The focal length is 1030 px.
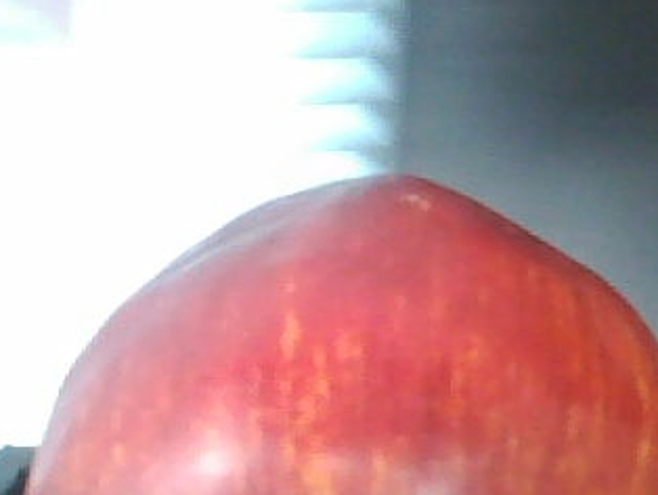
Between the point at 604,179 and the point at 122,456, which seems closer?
the point at 122,456

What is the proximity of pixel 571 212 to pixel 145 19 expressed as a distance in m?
0.134

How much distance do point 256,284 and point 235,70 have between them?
201mm

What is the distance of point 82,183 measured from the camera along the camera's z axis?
1.015 feet

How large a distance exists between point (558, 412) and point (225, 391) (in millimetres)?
30

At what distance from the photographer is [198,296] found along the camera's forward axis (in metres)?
0.104

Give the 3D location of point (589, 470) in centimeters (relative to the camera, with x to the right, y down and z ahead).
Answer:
(2.3, 2.0, 8.9)

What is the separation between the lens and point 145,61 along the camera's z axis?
0.303m

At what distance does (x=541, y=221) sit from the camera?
0.291 m

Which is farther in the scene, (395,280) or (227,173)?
(227,173)

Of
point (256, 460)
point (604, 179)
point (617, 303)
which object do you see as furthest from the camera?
point (604, 179)

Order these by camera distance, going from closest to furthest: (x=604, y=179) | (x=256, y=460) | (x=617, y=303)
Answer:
(x=256, y=460), (x=617, y=303), (x=604, y=179)

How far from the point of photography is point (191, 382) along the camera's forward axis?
9.5 cm

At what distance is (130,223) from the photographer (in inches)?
11.88

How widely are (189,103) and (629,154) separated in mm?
125

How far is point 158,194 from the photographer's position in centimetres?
29.9

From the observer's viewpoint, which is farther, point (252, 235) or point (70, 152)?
point (70, 152)

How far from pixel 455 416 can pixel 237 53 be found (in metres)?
0.221

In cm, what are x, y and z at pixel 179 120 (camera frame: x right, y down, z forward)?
(-4.3, -3.6, 29.9)

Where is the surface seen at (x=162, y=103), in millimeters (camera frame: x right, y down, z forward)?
(-48, -41, 301)

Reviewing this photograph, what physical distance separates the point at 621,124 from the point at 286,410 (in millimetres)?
220

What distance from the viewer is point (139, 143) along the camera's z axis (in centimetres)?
30.3

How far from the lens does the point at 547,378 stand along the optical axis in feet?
0.305
